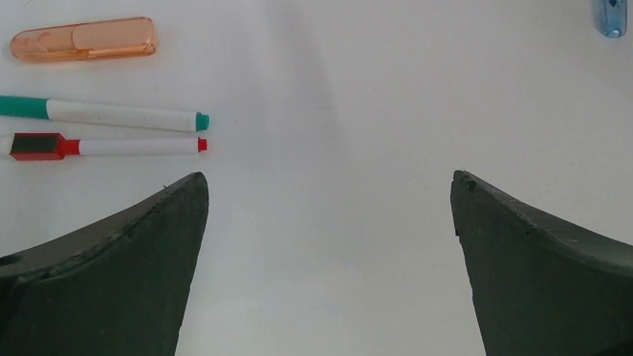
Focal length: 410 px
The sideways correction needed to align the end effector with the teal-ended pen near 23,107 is 7.1in to the left.
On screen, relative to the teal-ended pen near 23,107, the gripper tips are lower.
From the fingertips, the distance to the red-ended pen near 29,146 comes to 7.3in.
